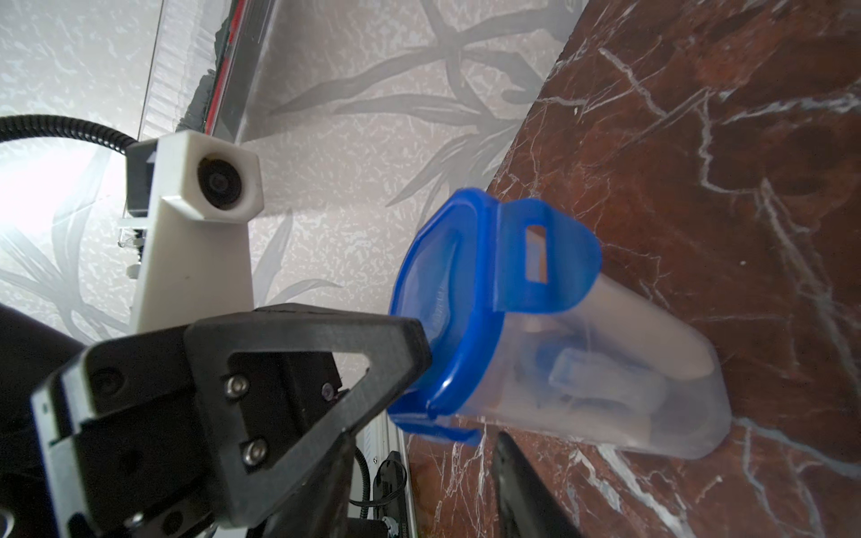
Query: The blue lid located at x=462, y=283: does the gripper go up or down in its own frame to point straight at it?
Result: up
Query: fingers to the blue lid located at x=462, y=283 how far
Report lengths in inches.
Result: 1.9
